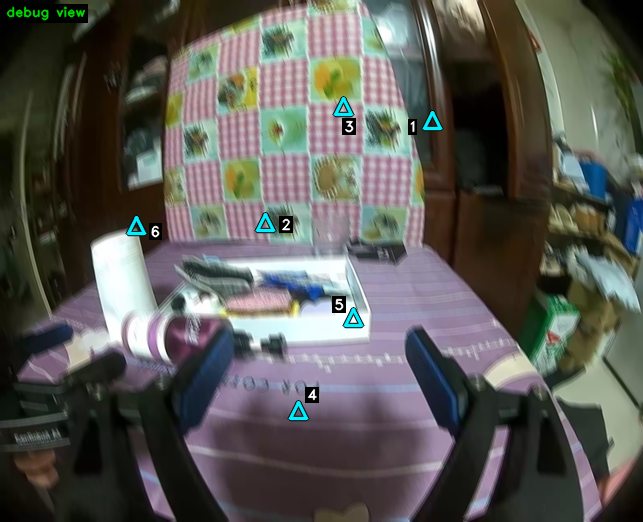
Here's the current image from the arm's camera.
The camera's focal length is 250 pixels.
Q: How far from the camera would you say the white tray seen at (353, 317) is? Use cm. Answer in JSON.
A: {"answer_cm": 26.5}
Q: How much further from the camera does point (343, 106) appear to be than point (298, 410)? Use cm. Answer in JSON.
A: {"answer_cm": 28.6}
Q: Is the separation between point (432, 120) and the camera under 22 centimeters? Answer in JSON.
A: {"answer": false}
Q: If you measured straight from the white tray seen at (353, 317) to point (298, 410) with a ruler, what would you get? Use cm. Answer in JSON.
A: {"answer_cm": 11.8}
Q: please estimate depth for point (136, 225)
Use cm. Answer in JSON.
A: {"answer_cm": 73.3}
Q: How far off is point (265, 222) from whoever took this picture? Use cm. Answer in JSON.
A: {"answer_cm": 65.8}
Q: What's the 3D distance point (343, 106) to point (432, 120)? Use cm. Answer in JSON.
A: {"answer_cm": 24.8}
